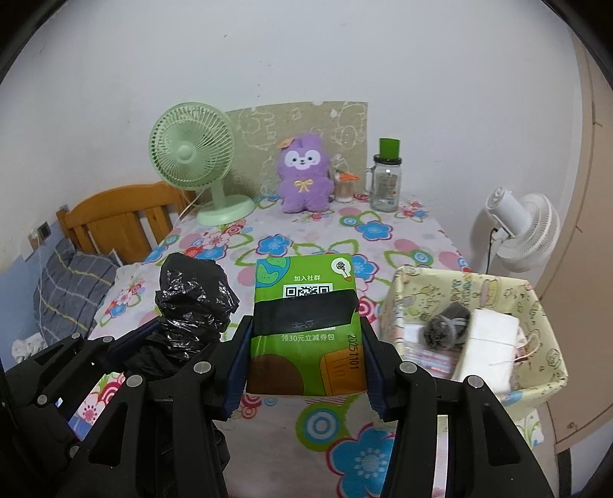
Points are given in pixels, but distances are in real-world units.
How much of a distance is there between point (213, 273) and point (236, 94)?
663 mm

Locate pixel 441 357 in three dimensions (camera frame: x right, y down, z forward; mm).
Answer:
(158, 110, 224)

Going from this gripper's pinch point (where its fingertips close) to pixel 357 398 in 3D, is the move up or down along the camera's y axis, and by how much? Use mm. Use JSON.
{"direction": "down", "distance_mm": 115}

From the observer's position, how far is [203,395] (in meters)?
0.07

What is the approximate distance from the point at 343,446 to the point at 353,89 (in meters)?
0.76

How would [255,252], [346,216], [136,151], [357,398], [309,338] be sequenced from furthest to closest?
[136,151] → [346,216] → [255,252] → [357,398] → [309,338]

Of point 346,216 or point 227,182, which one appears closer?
point 346,216

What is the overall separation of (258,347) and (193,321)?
5.2 centimetres

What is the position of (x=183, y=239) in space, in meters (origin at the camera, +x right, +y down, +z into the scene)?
(-0.311, -0.059, 0.548)

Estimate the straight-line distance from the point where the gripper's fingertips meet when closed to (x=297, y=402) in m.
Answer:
0.16

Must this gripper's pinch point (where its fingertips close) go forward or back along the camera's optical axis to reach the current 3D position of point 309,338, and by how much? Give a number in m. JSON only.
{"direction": "back", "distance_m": 0.030}

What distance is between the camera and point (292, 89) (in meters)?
0.53

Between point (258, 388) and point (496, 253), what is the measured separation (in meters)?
0.86

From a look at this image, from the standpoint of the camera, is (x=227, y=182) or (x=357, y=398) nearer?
(x=357, y=398)

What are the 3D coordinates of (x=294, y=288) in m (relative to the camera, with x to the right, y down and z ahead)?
(-0.005, 0.013, 0.115)

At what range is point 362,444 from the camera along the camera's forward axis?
18.3 cm

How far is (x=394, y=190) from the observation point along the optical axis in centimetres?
55.0

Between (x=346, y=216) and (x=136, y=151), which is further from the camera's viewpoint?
(x=136, y=151)

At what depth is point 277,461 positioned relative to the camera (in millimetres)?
174

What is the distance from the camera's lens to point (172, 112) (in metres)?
0.38

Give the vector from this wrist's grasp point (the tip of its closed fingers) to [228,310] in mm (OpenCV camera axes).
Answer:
(-46, -9, 3)

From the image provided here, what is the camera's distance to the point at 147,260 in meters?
0.48

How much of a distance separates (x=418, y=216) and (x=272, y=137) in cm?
47.2

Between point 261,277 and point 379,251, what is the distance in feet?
1.21

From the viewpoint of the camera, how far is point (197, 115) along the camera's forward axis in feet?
1.29

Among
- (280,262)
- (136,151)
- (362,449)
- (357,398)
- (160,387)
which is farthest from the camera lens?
(136,151)

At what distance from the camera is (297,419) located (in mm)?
213
